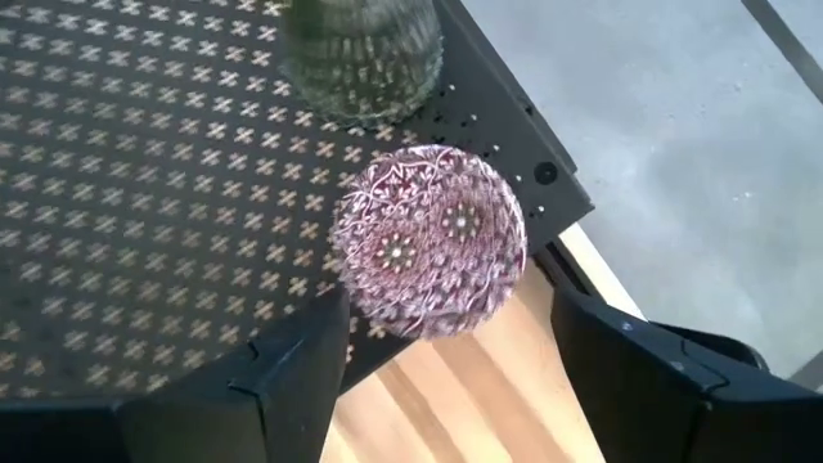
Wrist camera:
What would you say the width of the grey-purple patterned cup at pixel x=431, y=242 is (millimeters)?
59 mm.
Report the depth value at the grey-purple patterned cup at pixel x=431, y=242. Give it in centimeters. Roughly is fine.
13 cm.
